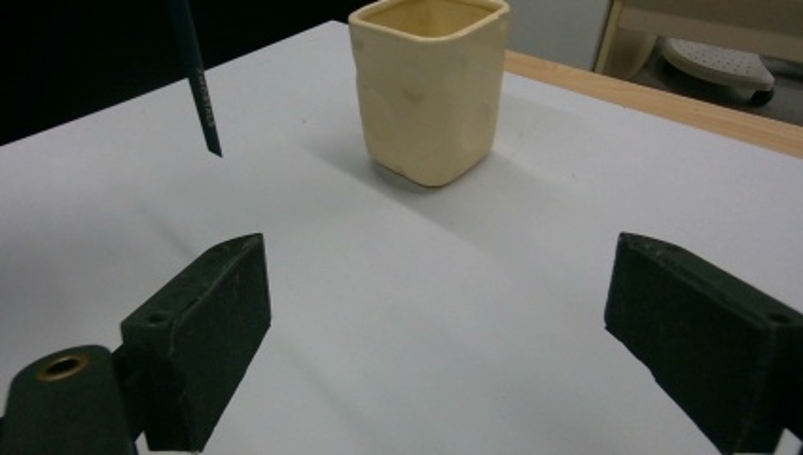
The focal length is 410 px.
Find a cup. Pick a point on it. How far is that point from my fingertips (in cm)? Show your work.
Where the fingertips would meet: at (433, 251), depth ~ 11.2 cm
Cup: at (427, 42), depth ~ 22.2 cm
Forward = object depth - fingertip depth = 22.2 - 11.2 = 11.0 cm
Right of the fingertips ~ 0.5 cm
Down from the fingertips ~ -10.6 cm
Total distance = sqrt(forward**2 + right**2 + down**2) = sqrt(11.0**2 + 0.5**2 + (-10.6)**2) = 15.3 cm
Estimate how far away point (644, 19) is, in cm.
121.6
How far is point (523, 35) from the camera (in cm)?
142.4
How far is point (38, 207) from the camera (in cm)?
31.0
